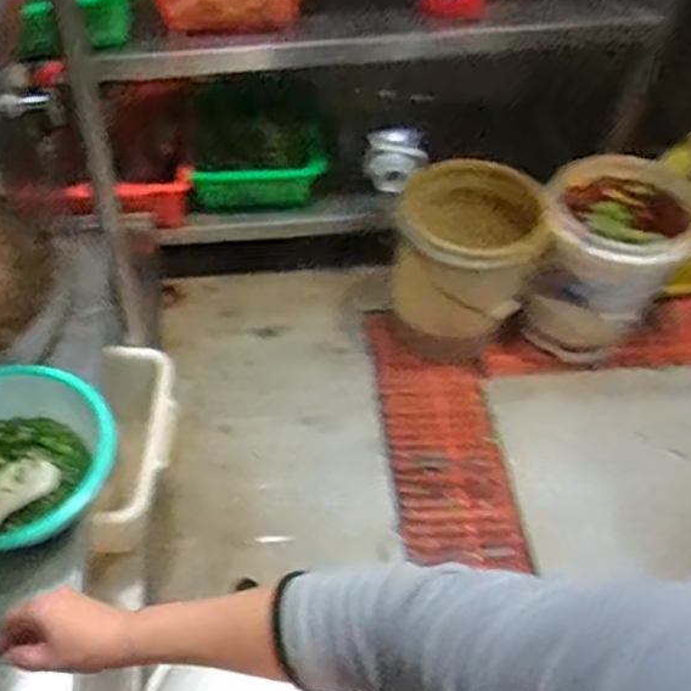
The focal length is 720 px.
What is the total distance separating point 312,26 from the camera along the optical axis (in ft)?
5.881

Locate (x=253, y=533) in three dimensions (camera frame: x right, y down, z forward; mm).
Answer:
(-194, 399, 1487)

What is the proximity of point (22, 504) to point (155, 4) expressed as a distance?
121.2cm

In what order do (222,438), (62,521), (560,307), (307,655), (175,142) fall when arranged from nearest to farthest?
(307,655)
(62,521)
(222,438)
(560,307)
(175,142)

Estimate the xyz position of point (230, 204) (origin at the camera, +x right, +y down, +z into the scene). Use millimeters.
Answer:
(-300, -351, 1905)

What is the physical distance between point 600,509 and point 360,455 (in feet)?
1.732

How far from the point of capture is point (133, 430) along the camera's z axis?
1380 millimetres

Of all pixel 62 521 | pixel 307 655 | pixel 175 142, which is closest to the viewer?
pixel 307 655

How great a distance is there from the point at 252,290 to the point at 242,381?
0.337m

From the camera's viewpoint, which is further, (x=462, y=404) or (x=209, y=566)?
(x=462, y=404)

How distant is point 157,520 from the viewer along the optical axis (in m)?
1.423

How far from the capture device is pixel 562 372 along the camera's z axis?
1.827m

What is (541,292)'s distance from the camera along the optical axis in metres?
1.752

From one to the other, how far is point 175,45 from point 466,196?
75.1 cm

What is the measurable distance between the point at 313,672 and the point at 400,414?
1.321m

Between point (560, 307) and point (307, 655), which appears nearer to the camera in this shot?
point (307, 655)

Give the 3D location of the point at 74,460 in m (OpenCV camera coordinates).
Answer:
(-0.322, 0.135, 0.818)

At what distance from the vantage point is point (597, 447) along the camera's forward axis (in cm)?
166.9

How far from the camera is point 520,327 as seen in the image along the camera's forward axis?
181.0 centimetres

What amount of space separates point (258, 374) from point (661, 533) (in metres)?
0.957

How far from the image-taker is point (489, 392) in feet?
5.850

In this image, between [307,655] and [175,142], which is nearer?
[307,655]

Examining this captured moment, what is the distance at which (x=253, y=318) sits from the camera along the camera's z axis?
6.457 ft
